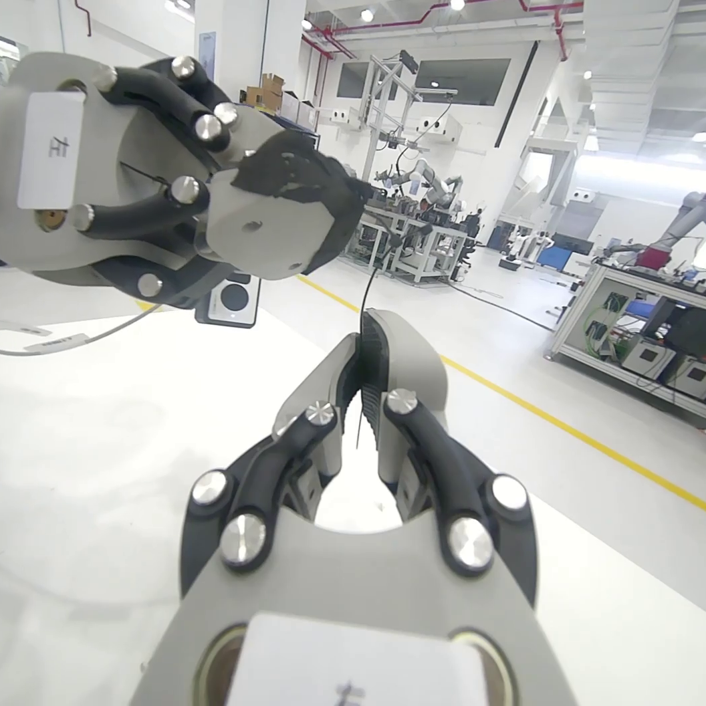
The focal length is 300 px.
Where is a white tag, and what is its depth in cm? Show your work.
Location: (55, 116)
Edge pixels: (45, 209), (57, 92)
Size in the image = sqrt((57 - 45)**2 + (209 - 92)**2) = 118 px
Physical size ~ 4.0 cm
Depth = focal length * physical size / size in the image = 300 * 4.0 / 118 = 10.2 cm
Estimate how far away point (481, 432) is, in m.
1.574
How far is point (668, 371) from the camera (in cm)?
234.9
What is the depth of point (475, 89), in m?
5.582
